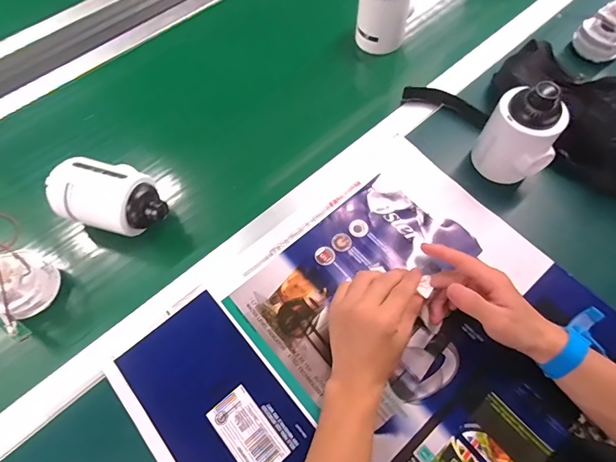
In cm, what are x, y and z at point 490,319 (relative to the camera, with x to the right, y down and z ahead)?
(17.2, 8.4, 36.6)

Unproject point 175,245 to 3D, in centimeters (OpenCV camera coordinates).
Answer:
(-18.2, 1.9, 53.2)

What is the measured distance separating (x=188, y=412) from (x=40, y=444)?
149mm

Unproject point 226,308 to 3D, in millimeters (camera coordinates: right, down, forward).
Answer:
(-95, 90, 449)

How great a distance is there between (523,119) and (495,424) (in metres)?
0.33

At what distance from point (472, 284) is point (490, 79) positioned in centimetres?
36.7

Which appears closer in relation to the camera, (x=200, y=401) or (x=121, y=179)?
(x=200, y=401)

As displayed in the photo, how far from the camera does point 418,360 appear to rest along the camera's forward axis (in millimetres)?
415

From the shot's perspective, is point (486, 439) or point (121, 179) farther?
point (121, 179)

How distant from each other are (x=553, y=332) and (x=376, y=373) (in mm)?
180

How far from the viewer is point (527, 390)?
15.77 inches

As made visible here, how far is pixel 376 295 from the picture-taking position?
0.38 m

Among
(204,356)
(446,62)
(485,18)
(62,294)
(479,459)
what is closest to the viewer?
(479,459)

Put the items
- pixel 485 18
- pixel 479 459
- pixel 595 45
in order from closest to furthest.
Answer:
pixel 479 459, pixel 595 45, pixel 485 18

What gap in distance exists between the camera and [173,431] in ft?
1.29

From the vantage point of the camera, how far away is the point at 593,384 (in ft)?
1.17

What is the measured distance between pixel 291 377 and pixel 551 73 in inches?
20.93

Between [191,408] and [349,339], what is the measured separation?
181 mm

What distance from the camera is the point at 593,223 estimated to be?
50.5cm

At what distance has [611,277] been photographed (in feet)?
1.62

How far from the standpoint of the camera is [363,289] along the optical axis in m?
0.39

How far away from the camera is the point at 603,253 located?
1.634ft

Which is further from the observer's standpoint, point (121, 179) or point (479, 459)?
point (121, 179)
